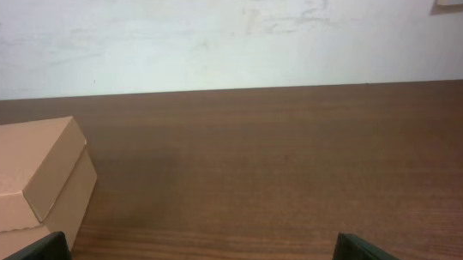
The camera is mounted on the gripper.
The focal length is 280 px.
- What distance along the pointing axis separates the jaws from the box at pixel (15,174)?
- about 14.2 cm
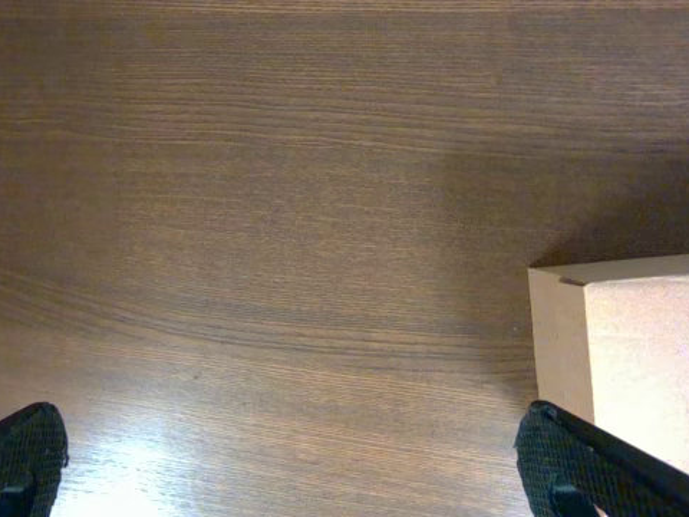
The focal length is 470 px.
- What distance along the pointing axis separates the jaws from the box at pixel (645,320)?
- about 12.8 cm
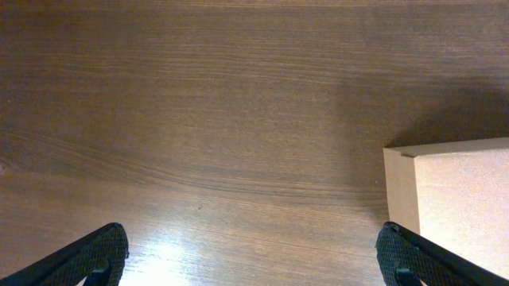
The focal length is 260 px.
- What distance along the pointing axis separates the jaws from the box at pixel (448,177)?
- about 12.8 cm
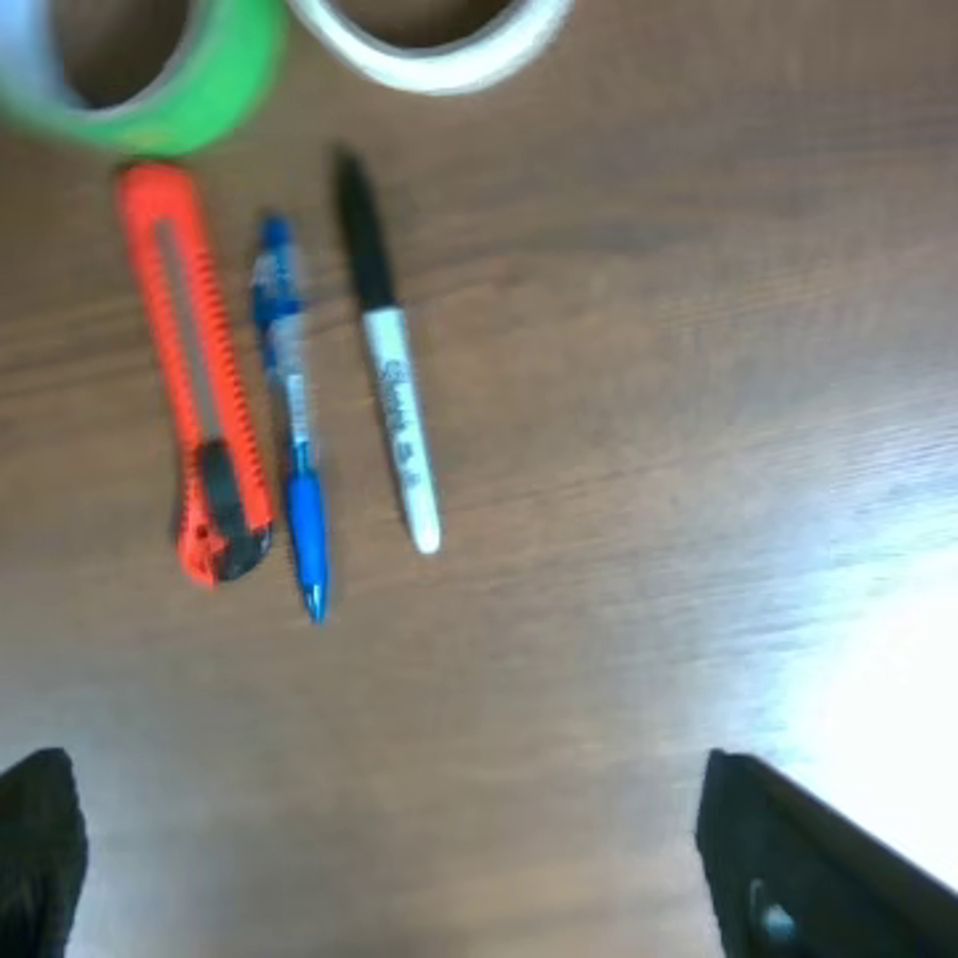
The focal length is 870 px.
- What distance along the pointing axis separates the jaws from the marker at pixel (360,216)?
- about 22.7 cm
